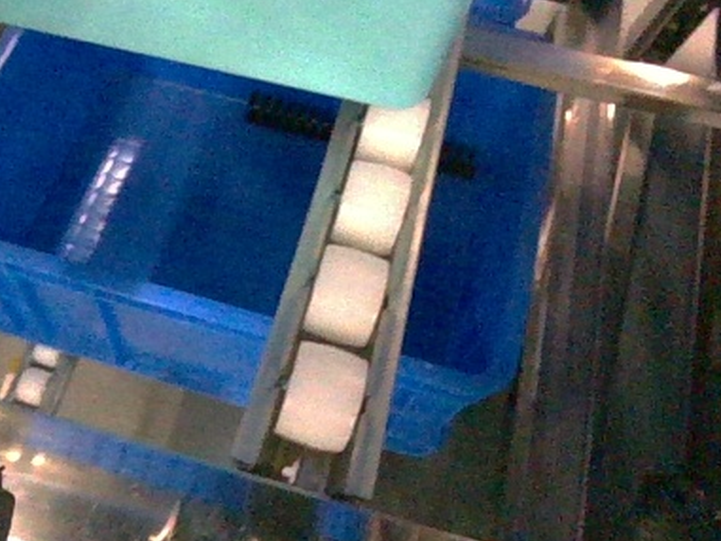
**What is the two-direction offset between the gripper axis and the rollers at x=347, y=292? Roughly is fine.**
Right by 20 millimetres, then down by 48 millimetres

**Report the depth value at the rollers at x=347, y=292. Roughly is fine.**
242 millimetres

